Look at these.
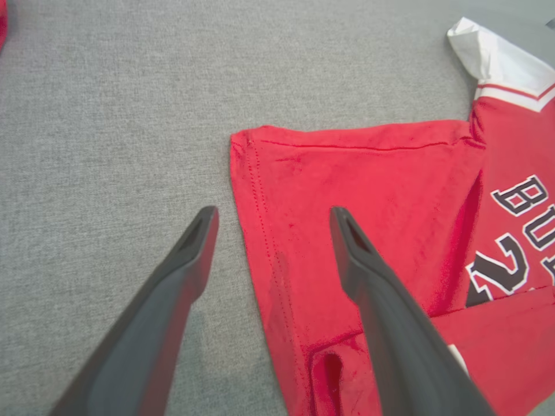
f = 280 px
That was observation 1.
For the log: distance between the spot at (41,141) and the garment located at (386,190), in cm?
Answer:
That's roughly 21.2 cm.
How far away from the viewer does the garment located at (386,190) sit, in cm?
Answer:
It's roughly 19.7 cm from the lens.
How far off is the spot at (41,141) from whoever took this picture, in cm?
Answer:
14.4 cm, roughly.
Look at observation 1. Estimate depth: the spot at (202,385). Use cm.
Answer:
13.6 cm.
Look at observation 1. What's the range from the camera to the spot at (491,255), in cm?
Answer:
21.2 cm or so.
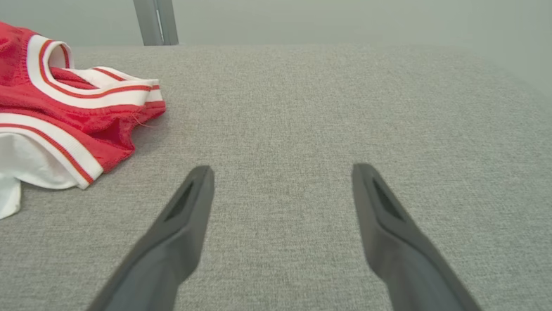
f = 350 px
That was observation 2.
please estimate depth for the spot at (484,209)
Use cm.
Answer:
21.7 cm.
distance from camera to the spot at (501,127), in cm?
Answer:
It's roughly 28.8 cm from the lens.
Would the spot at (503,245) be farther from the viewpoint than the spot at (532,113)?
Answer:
No
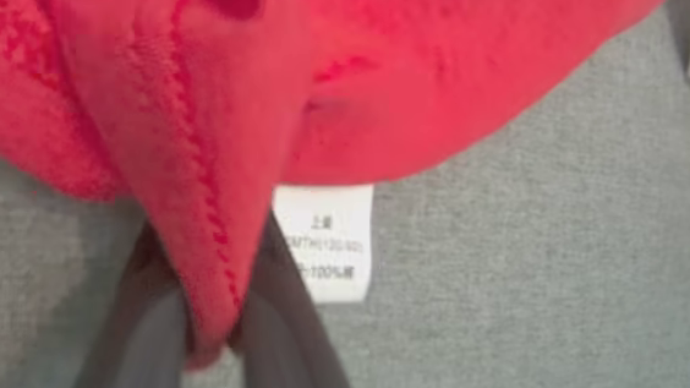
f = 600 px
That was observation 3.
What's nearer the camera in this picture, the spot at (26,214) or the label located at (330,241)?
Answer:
The spot at (26,214) sits closer.
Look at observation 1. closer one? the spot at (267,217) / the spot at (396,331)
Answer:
The spot at (396,331) is in front.
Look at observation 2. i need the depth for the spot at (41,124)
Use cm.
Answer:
About 20.4 cm.
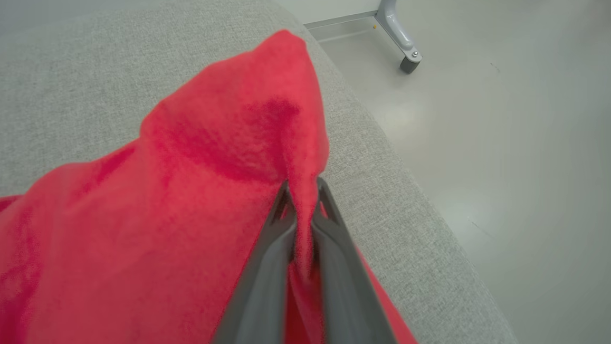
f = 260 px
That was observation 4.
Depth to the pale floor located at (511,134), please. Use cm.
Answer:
Estimated at 70.7 cm.
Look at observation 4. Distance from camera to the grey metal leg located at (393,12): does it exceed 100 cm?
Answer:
No
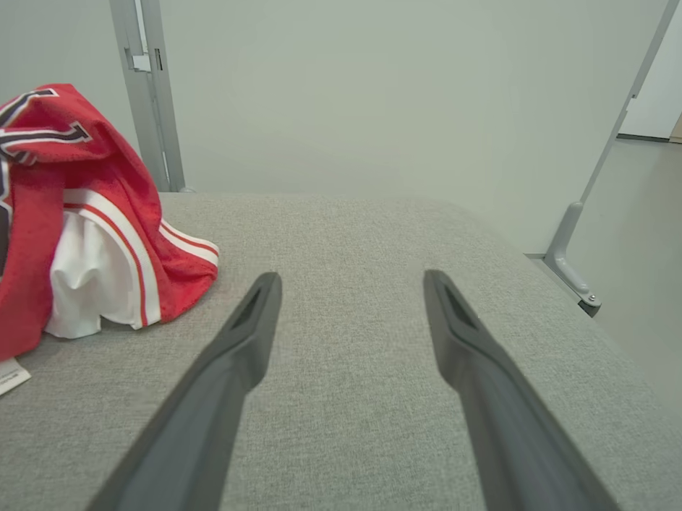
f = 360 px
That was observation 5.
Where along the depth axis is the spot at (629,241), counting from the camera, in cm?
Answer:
It's 147.4 cm away.
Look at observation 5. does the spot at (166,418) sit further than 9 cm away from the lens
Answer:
No
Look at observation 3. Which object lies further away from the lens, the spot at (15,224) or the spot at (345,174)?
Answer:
The spot at (345,174), by depth.
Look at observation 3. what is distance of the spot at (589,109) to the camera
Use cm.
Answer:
Its depth is about 18.0 cm.
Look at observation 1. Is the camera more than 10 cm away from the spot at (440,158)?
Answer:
Yes
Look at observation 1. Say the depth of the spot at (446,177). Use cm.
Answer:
Roughly 21.2 cm.
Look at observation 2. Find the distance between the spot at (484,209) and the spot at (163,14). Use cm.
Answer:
My estimate is 66.3 cm.
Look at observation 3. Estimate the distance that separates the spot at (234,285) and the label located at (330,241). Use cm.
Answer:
It comes to 4.4 cm.
